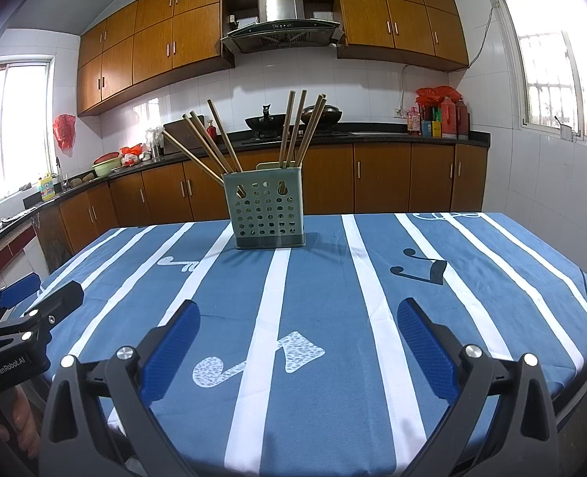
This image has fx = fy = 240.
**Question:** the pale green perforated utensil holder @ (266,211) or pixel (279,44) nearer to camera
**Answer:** The closer one is the pale green perforated utensil holder @ (266,211).

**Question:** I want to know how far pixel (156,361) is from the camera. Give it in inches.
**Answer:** 2.6 in.

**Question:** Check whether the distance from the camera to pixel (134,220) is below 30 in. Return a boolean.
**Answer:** false

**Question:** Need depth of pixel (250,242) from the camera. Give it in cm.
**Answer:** It's 43.4 cm away.

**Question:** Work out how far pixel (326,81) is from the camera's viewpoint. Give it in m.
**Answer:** Estimated at 1.699 m.

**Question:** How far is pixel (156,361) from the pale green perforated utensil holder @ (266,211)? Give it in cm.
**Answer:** My estimate is 35.0 cm.

